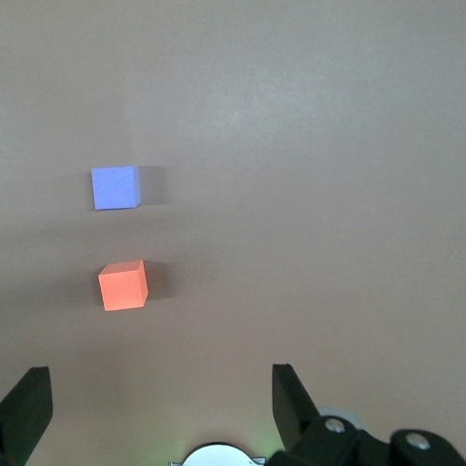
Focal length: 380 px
Measuring the gap starting at the orange block seen at (122, 286) and ending at the gripper, which direction would the ruler point, from the camera's view, left or right?
Answer:
right
If the gripper ignored the item closer to the image's bottom edge, which of the purple block seen at (115, 187) or the orange block seen at (122, 286) would it pick?
Answer:
the purple block
Which is safer from a crop that removes the top part of the photo, the purple block seen at (115, 187) or the orange block seen at (122, 286)?
Answer:
the orange block
